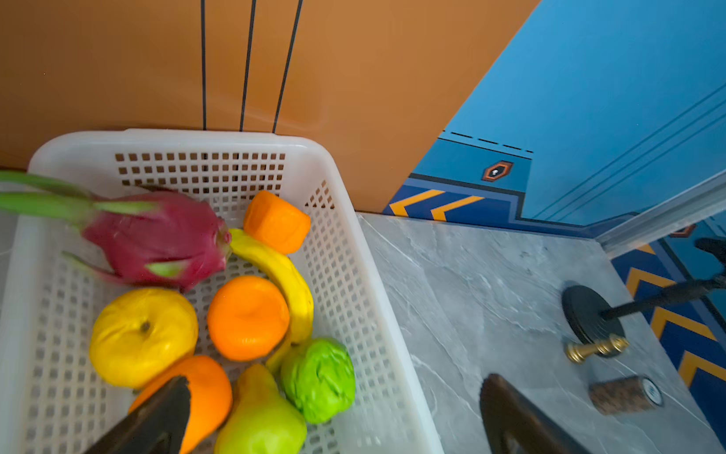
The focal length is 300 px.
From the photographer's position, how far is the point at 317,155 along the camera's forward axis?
0.339 metres

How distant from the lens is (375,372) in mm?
274

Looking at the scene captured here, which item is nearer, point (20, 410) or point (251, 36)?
point (20, 410)

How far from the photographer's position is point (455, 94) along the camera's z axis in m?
0.340

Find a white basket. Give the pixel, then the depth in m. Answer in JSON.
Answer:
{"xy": [180, 141], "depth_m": 0.269}

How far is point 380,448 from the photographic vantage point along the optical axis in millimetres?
266

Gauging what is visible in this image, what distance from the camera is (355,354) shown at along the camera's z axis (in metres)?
0.293

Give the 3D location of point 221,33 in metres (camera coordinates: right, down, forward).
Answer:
(-0.120, -0.154, 0.239)

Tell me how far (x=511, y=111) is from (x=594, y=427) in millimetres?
427

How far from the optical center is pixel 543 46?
0.314m

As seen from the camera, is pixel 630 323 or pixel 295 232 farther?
pixel 630 323

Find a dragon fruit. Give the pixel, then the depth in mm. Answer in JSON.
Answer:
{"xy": [163, 238], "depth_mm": 235}

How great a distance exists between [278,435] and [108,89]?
1.057ft

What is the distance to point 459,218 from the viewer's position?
1.883 ft

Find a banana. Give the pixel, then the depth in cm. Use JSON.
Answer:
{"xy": [286, 280], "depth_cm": 31.7}

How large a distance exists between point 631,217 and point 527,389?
0.495m

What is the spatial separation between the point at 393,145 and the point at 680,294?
1.468ft

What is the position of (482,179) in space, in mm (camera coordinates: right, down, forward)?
(186, -70, 484)

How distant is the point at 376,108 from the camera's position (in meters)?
0.333

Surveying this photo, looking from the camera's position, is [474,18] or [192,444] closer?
[192,444]
